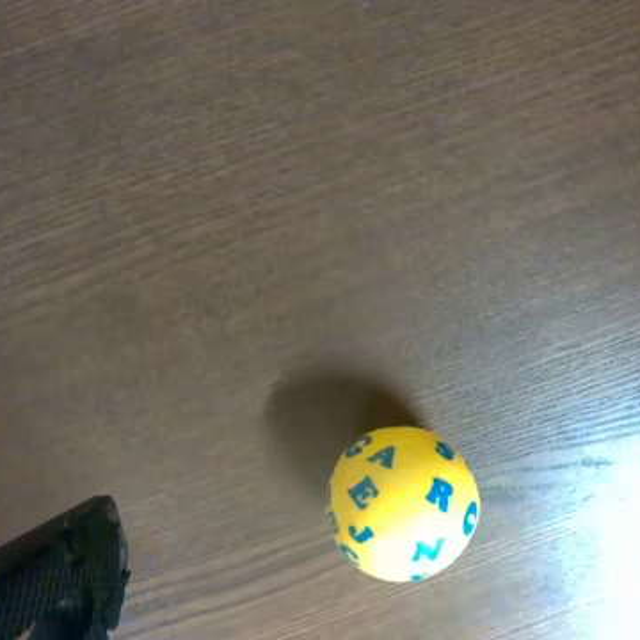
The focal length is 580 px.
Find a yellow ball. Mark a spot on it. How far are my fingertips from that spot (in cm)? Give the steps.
Where the fingertips would meet: pixel (398, 529), depth ≈ 9.5 cm
Yellow ball: pixel (402, 514), depth ≈ 22.5 cm
Ahead = object depth - fingertip depth = 22.5 - 9.5 = 13.0 cm
Right of the fingertips ≈ 0.1 cm
Down from the fingertips ≈ 4.2 cm
Straight-line distance = √(ahead² + right² + down²) = √(13.0² + 0.1² + 4.2²) = 13.7 cm
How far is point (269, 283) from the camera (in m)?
0.27
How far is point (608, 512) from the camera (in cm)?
30.4
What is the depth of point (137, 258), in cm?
26.1
